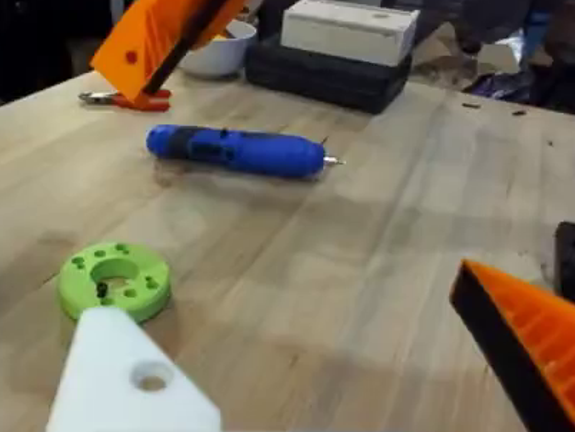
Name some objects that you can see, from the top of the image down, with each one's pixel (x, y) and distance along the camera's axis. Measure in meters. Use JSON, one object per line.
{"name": "white bowl", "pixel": [222, 57], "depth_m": 0.822}
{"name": "black case", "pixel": [371, 87], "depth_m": 0.755}
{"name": "red pliers", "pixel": [159, 102], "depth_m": 0.748}
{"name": "blue electric screwdriver", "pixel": [266, 153], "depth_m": 0.578}
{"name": "green plastic ring", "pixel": [146, 291], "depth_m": 0.399}

